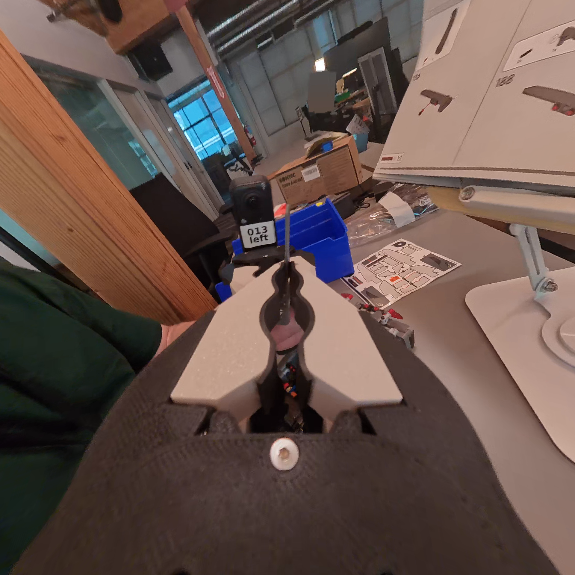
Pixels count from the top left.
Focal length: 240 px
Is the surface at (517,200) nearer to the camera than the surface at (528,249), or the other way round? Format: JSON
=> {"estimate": "surface at (517,200)"}
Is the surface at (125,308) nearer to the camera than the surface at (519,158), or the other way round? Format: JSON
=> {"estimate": "surface at (519,158)"}
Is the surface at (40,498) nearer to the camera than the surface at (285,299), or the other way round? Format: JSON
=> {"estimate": "surface at (285,299)"}
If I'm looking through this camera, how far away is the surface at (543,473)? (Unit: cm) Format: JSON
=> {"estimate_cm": 19.4}
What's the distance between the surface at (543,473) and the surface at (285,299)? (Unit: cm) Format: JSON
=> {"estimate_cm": 25.7}
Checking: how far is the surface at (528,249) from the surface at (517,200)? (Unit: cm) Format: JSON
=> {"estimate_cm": 10.0}
